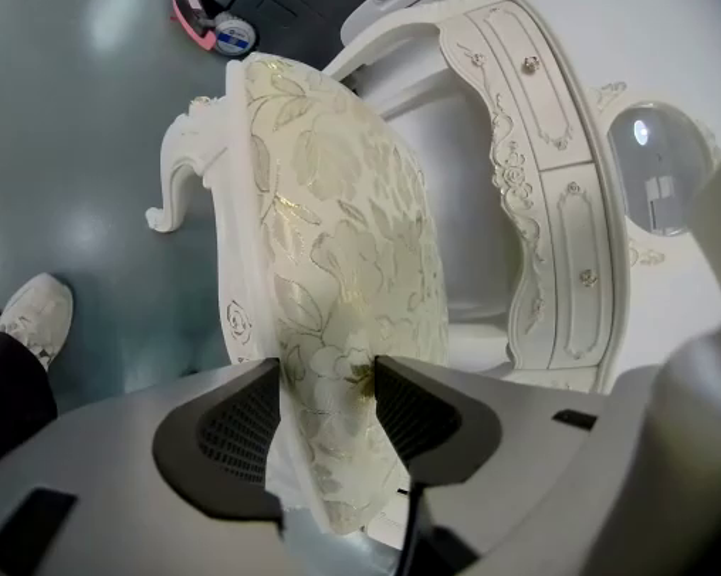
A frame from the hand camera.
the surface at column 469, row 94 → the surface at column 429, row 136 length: 0.23 meters
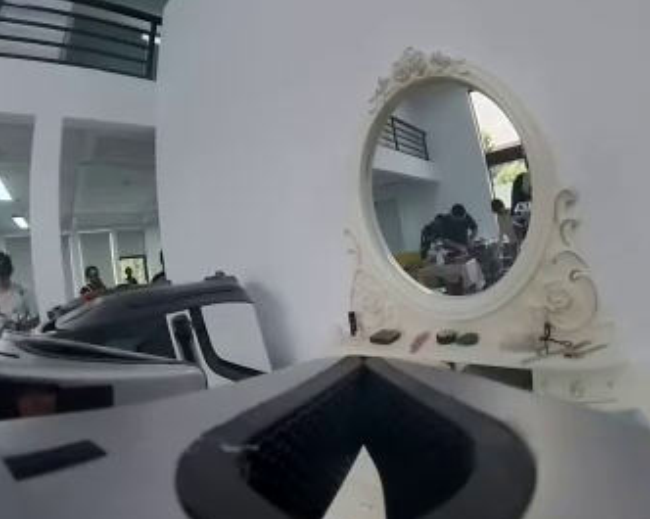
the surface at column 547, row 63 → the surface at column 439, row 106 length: 0.28 meters
